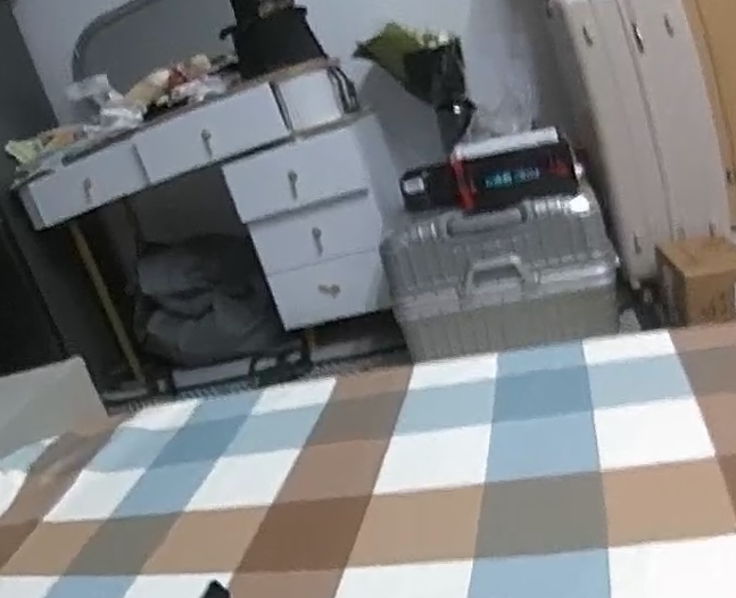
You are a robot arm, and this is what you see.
Which of these two is further from the camera: the spot at 527,288, the spot at 50,111?
[A] the spot at 50,111
[B] the spot at 527,288
[A] the spot at 50,111
Quick one: the spot at 561,355 nearer the lens than the spot at 370,0?
[A] No
[B] Yes
[B] Yes
How far is the spot at 658,56 away from the spot at 561,355?
[A] 1.18 m
[B] 2.35 m
[A] 1.18 m
I want to know how far the spot at 178,184 is from the spot at 311,466.
[A] 1.08 m
[B] 0.35 m
[C] 1.89 m
[D] 0.62 m
[C] 1.89 m
What's the range from the camera to the spot at 311,466?
[A] 0.24 m
[B] 0.13 m
[C] 0.43 m
[C] 0.43 m
The spot at 527,288 from the spot at 50,111, distance?
[A] 0.87 m
[B] 1.69 m
[B] 1.69 m
